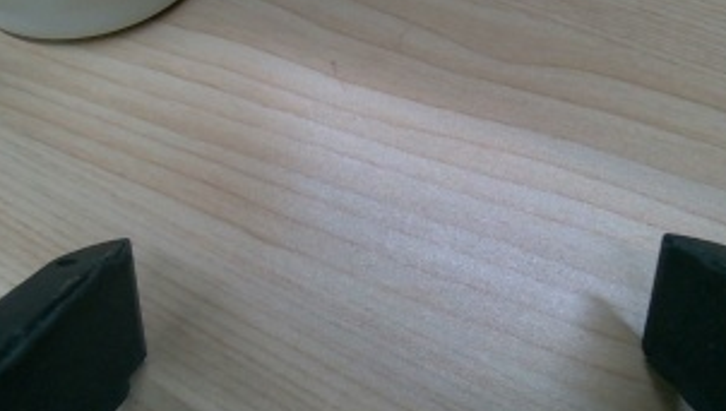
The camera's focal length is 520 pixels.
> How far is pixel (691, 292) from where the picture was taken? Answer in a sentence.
It's about 7.4 centimetres away.
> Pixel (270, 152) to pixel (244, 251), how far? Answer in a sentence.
It comes to 2.4 centimetres.
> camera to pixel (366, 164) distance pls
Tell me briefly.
About 11.3 centimetres from the camera.
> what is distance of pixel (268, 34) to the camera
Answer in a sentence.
The camera is 13.0 centimetres from pixel (268, 34).
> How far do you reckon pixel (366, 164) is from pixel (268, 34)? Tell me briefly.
4.5 centimetres
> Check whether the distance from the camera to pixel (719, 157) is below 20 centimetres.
yes
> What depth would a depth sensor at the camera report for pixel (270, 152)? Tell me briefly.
Approximately 11.4 centimetres.
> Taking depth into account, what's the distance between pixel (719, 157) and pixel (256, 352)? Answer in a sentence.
It comes to 10.7 centimetres.
